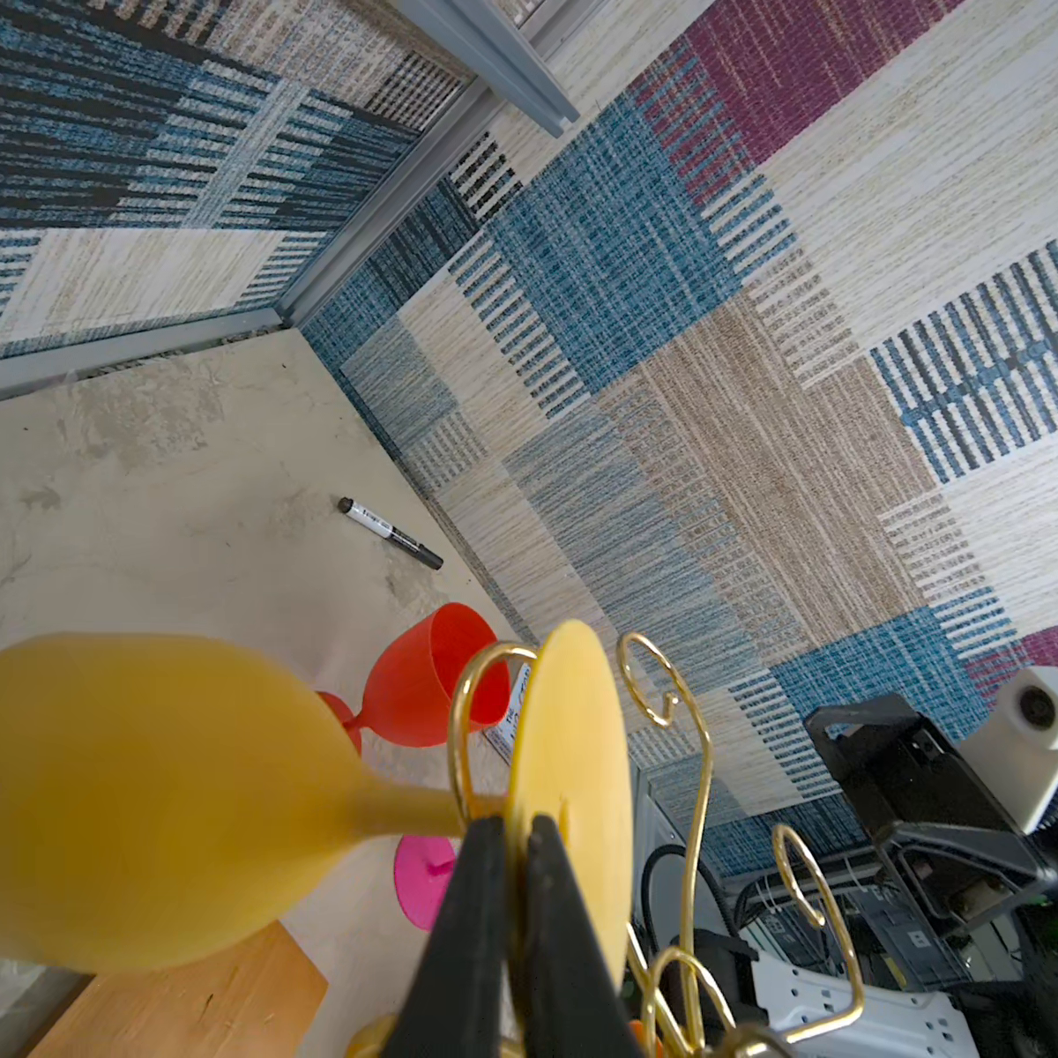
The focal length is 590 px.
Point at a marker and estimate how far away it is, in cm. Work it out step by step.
Position in the image: (360, 512)
Opposite edges: (339, 500), (441, 565)
Apparent size = sqrt((441 - 339)**2 + (565 - 500)**2) = 121 px
Physical size ~ 14.1 cm
Depth = focal length * physical size / apparent size = 590 * 14.1 / 121 = 68.8 cm
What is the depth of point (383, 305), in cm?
72.8
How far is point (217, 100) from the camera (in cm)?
38.8
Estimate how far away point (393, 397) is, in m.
0.77
